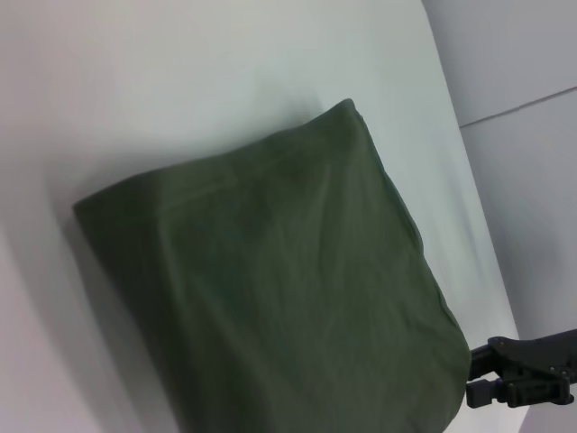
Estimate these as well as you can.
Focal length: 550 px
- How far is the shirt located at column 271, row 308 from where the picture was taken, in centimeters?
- Depth: 27.0 cm.
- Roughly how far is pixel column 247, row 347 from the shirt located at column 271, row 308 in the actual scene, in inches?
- They're about 1.1 in apart.
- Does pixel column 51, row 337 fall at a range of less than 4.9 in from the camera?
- No
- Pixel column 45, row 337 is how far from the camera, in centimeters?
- I'd say 21.2 cm.
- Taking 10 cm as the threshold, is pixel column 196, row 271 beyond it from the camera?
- Yes
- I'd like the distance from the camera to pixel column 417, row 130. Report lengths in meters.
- Maybe 0.633 m.
